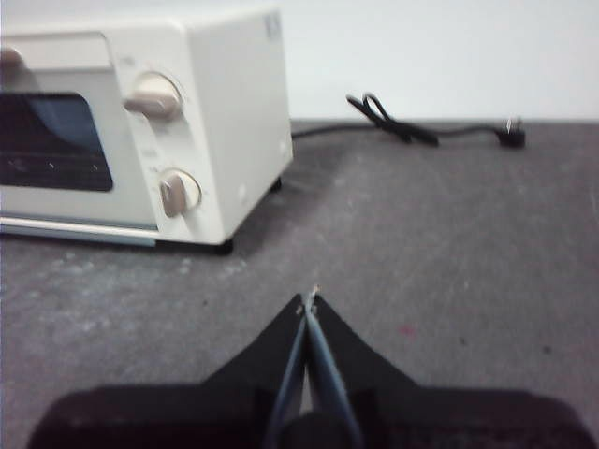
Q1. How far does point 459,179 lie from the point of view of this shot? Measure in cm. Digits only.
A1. 51.7

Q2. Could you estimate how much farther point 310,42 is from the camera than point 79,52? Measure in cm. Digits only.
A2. 41.7

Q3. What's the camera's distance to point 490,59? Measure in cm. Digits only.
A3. 66.9

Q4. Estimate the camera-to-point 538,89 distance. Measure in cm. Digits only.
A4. 67.4

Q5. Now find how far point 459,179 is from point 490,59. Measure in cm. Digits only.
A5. 27.5

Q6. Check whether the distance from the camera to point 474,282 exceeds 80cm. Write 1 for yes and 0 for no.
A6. 0

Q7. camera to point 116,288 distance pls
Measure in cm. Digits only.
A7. 36.5

